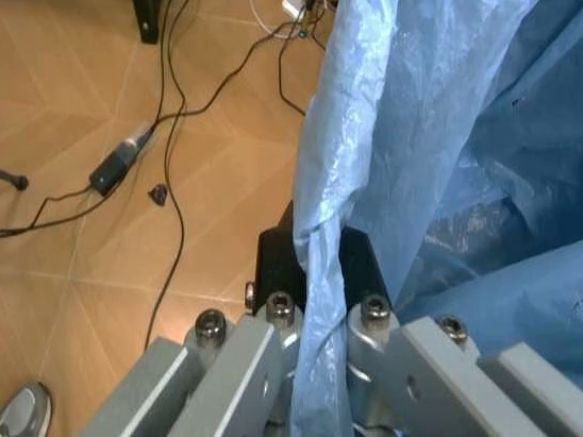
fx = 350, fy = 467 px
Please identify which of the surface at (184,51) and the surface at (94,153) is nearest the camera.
the surface at (94,153)
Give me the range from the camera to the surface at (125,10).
117.8 cm
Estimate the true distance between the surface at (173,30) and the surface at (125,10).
18.8 cm
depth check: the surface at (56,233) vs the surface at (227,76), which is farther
the surface at (227,76)
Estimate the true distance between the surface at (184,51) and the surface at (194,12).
14.8 cm
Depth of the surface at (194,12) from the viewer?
121.1 cm
